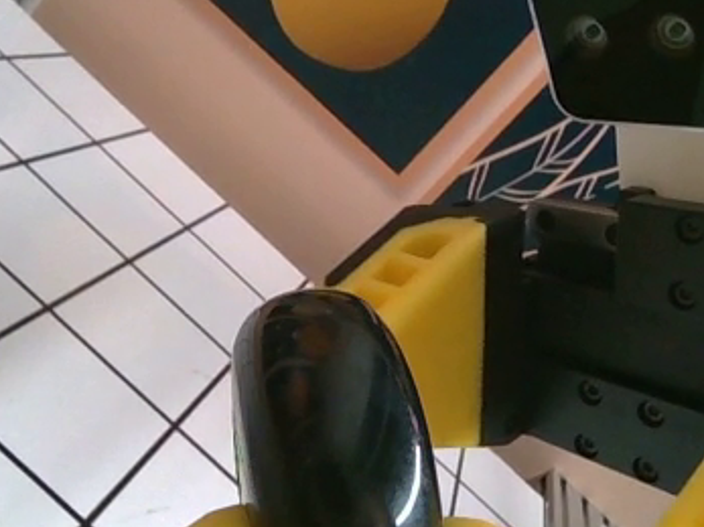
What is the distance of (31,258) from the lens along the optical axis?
1.580 feet

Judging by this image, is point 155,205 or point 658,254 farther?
point 155,205

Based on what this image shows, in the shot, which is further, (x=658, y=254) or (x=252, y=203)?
(x=252, y=203)

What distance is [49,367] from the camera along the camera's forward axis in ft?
1.401

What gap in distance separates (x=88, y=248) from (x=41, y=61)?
23.6 cm

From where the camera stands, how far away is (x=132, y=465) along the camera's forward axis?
16.40 inches

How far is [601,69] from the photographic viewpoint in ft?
0.544

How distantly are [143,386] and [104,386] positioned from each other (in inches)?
1.12

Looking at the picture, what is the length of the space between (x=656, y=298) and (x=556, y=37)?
63mm

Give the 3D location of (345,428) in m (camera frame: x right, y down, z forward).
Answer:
(-0.001, 0.016, 0.080)

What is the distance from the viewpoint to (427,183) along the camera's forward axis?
30.26 inches

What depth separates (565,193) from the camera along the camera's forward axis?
2.439 feet

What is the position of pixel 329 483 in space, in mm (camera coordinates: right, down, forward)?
(-2, 21, 77)

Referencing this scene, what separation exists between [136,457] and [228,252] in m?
0.266

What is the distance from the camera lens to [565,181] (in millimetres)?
740

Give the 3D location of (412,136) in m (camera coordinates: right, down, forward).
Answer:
(0.057, -0.119, 0.760)

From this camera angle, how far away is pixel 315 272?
81.5 centimetres

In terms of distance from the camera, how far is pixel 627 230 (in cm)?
18.3

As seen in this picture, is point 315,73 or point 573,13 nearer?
point 573,13

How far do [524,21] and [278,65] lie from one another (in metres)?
0.231

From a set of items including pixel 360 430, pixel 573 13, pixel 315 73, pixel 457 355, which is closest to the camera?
pixel 360 430

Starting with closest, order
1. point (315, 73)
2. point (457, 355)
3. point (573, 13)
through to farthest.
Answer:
point (573, 13) → point (457, 355) → point (315, 73)

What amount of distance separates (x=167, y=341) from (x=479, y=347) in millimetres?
357
